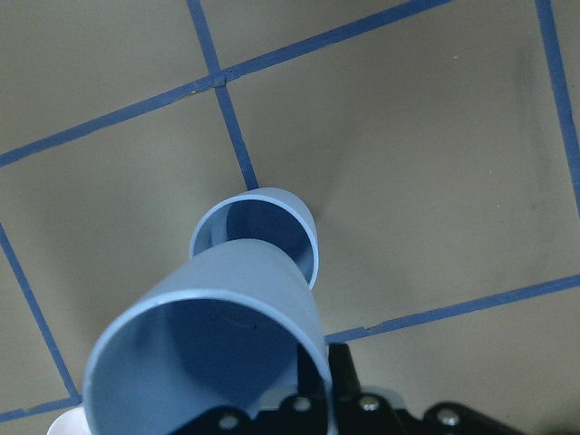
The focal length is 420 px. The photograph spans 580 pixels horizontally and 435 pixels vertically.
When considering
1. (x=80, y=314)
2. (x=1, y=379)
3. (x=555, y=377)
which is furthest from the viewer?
(x=1, y=379)

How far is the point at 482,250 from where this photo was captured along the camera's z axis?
33.5 centimetres

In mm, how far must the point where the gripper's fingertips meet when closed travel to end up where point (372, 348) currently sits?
219

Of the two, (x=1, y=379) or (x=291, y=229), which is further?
(x=1, y=379)

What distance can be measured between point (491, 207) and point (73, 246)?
0.356m

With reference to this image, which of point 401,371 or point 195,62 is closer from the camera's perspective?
point 195,62

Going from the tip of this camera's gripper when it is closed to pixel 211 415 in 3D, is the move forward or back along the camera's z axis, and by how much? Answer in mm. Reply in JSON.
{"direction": "back", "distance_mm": 53}

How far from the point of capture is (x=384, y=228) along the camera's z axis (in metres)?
0.341

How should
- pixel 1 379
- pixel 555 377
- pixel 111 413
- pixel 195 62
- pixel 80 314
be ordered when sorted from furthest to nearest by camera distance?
pixel 1 379 → pixel 80 314 → pixel 555 377 → pixel 195 62 → pixel 111 413

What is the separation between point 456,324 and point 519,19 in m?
0.238

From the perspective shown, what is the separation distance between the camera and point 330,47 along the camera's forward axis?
12.40 inches

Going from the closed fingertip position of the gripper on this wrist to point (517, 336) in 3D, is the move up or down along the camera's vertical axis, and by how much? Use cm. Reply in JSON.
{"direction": "down", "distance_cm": 4.0}

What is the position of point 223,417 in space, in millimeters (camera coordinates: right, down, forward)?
(-17, 50, 105)

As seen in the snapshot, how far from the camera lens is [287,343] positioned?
0.211 metres

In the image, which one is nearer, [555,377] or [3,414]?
[555,377]

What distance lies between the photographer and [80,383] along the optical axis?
0.410 metres

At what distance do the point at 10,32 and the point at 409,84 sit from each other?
321 millimetres

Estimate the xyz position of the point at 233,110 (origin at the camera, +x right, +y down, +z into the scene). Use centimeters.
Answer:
(-4.6, -8.7, 33.4)

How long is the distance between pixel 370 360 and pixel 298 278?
0.204 meters

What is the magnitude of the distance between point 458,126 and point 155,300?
272mm

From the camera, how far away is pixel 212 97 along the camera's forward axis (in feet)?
1.093

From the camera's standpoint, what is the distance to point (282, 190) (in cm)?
33.6

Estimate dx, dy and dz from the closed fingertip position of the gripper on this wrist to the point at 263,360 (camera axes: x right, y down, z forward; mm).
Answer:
(-26, 10, 43)

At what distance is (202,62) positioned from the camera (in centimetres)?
32.8

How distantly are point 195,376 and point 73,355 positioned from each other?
0.283 m

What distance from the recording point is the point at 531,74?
0.304m

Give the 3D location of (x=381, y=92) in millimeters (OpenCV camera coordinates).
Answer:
(69, -95, 318)
